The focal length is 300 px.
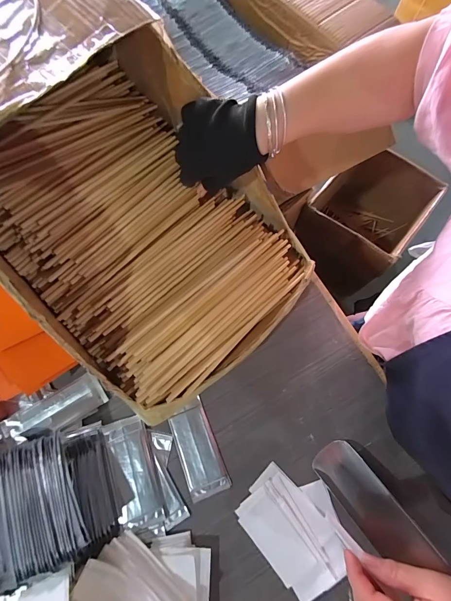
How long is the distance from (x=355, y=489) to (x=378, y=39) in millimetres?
492

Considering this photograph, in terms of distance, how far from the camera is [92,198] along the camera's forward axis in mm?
401

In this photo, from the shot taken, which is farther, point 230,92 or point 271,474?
point 230,92

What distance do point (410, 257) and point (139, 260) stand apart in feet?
3.763

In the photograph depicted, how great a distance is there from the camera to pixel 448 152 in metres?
0.253

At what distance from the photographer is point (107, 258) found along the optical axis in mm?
391

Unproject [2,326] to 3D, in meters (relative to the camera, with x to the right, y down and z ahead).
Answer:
(-0.267, 0.032, 0.365)

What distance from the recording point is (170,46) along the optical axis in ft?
1.078

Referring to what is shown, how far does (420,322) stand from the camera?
27.4 cm

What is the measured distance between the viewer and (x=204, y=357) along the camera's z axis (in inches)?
14.85

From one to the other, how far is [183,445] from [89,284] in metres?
0.235

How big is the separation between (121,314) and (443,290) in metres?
0.337

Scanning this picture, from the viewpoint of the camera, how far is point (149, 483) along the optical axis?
36.4 cm

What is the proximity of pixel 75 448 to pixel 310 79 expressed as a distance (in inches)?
18.86

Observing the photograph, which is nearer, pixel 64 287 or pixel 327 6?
pixel 64 287

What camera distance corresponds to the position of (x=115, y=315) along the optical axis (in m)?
0.375

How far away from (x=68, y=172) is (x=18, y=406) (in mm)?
312

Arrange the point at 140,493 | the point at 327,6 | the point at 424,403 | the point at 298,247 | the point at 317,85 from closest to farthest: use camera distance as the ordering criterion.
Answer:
the point at 424,403 < the point at 317,85 < the point at 140,493 < the point at 298,247 < the point at 327,6

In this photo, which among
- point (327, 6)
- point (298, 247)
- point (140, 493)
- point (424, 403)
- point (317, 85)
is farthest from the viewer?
point (327, 6)

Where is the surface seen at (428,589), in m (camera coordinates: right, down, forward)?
(0.171, 0.244, 0.256)

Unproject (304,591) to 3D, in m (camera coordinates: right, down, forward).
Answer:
(0.089, 0.328, 0.343)

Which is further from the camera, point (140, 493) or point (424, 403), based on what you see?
point (140, 493)

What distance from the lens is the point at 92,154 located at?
0.410 meters
